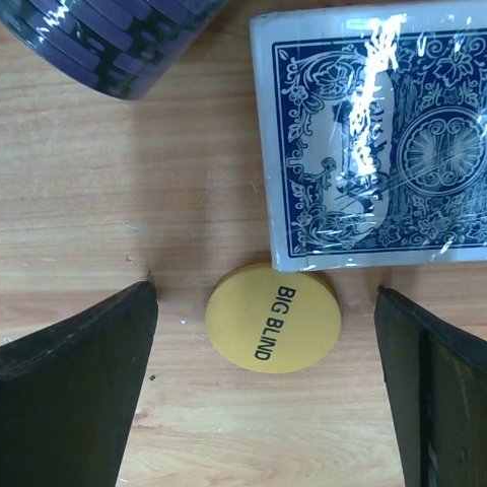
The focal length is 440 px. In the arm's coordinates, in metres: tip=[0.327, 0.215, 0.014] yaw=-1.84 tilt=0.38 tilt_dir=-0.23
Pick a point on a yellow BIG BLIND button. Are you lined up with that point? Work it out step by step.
Yellow BIG BLIND button: pixel (271, 315)
Going straight down, the gripper lands at: (263, 293)
Error right in the image ~ 0.002 m
Error up in the image ~ -0.008 m
Image right, in the arm's axes = (cos(yaw), sin(yaw)) = (cos(-1.84), sin(-1.84)) = (-0.266, -0.964)
Image up, in the arm's axes = (-sin(yaw), cos(yaw)) = (0.964, -0.266)
Move = error right * image right + error up * image up = 0.002 * (-0.266, -0.964) + (-0.008) * (0.964, -0.266) = (-0.008, 0.000) m
Goal = tip + move = (0.327, 0.215) + (-0.008, 0.000) = (0.319, 0.215) m
Distance to move = sqrt((-0.008)**2 + 0.000**2) = 0.008 m
Lined up (within 0.02 m)? 0.008 < 0.02, so yes
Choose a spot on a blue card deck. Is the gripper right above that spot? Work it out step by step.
Blue card deck: pixel (450, 112)
Going straight down, the gripper lands at: (263, 293)
Error right in the image ~ 0.046 m
Error up in the image ~ 0.065 m
Image right, in the arm's axes = (cos(yaw), sin(yaw)) = (cos(-1.84), sin(-1.84)) = (-0.266, -0.964)
Image up, in the arm's axes = (-sin(yaw), cos(yaw)) = (0.964, -0.266)
Move = error right * image right + error up * image up = 0.046 * (-0.266, -0.964) + 0.065 * (0.964, -0.266) = (0.050, -0.062) m
Goal = tip + move = (0.327, 0.215) + (0.050, -0.062) = (0.377, 0.153) m
Distance to move = sqrt(0.050**2 + (-0.062)**2) = 0.080 m
Lined up (within 0.02 m)? 0.080 >= 0.02, so no
